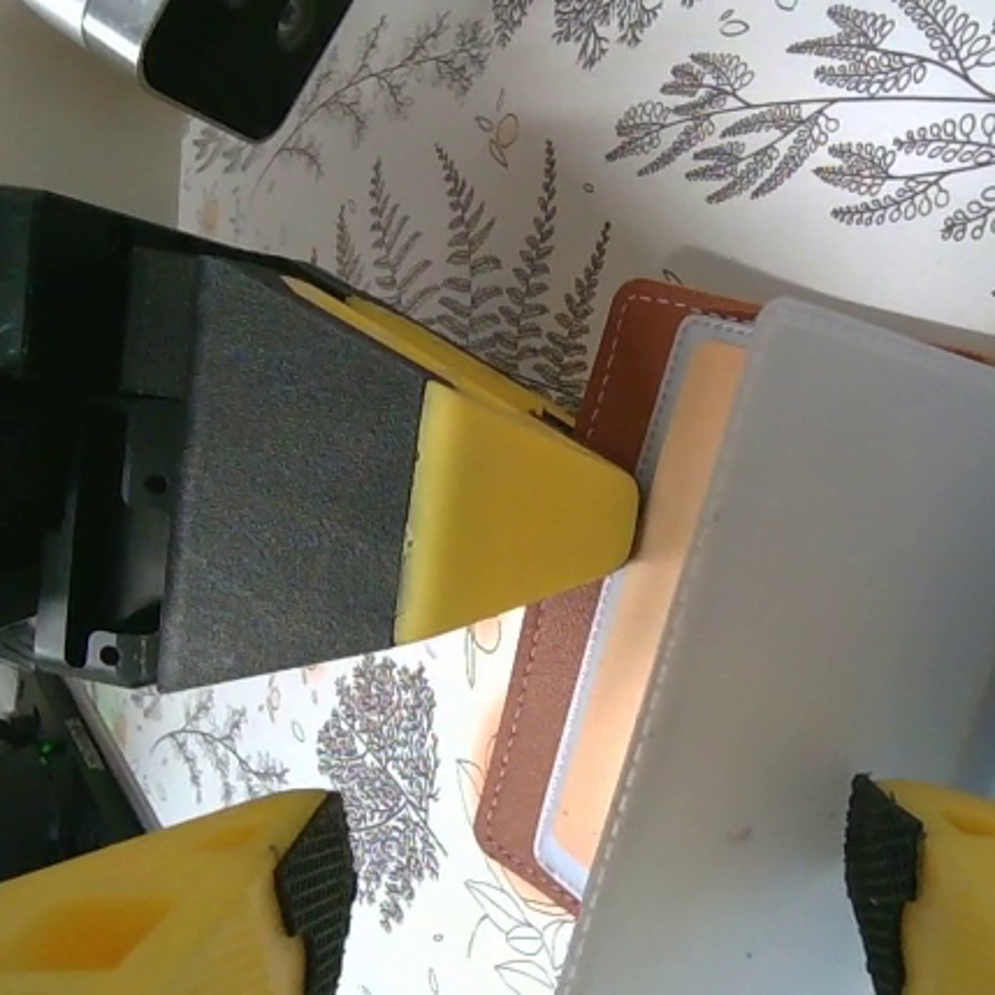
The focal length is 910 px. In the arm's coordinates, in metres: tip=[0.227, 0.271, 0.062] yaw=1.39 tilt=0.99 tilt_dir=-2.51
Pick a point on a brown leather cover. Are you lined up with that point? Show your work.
Brown leather cover: pixel (645, 314)
Where the gripper would land, going straight down: (626, 821)
Error right in the image: about -0.026 m (as if seen from straight overhead; perspective puts the point's pixel right of the landing spot)
Error up in the image: about 0.072 m
Image right, in the arm's axes = (cos(yaw), sin(yaw)) = (cos(1.39), sin(1.39)) = (0.180, 0.984)
Image up, in the arm's axes = (-sin(yaw), cos(yaw)) = (-0.984, 0.180)
Move = error right * image right + error up * image up = -0.026 * (0.180, 0.984) + 0.072 * (-0.984, 0.180) = (-0.076, -0.013) m
Target = tip + move = (0.227, 0.271) + (-0.076, -0.013) = (0.151, 0.258) m
Distance to move = sqrt((-0.076)^2 + (-0.013)^2) = 0.077 m
Lined up (within 0.02 m)? 0.077 >= 0.02, so no
